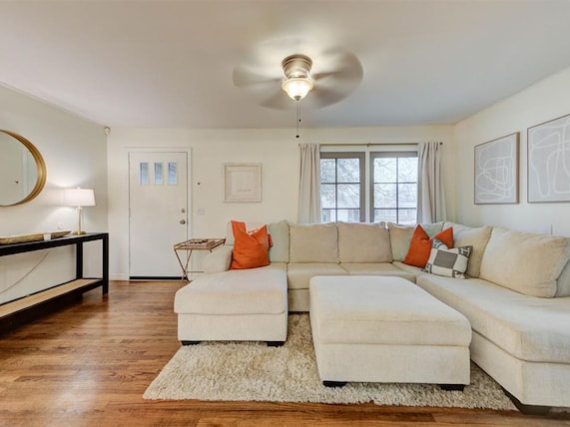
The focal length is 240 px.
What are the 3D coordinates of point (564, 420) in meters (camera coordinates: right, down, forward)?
(1.49, 1.10, 1.25)

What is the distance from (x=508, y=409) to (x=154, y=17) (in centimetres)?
313

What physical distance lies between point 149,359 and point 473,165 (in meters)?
4.20

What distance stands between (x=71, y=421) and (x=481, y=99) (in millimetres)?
4370

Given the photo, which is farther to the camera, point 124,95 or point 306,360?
point 124,95

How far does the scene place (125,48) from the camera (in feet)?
5.94

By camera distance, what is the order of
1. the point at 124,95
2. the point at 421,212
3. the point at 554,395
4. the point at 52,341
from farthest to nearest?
the point at 421,212 → the point at 124,95 → the point at 52,341 → the point at 554,395

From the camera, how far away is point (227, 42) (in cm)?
173

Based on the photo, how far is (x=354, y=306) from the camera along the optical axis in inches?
61.1

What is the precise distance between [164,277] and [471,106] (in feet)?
15.8

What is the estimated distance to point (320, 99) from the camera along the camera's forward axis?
2598 millimetres

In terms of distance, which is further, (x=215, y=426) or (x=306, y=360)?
(x=306, y=360)

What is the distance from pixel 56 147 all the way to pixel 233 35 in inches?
112

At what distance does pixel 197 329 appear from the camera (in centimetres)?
194

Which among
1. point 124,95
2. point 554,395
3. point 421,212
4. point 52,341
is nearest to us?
point 554,395

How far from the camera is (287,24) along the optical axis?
61.4 inches

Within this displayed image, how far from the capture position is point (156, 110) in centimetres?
299

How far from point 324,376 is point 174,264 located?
2979 millimetres

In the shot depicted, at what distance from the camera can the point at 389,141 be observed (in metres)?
3.60

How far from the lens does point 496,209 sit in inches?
111

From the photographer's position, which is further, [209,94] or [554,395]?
[209,94]

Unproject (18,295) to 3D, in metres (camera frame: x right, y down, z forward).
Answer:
(-2.83, 0.88, 2.57)

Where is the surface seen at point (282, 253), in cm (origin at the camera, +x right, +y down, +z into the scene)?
(-3, 51, 300)
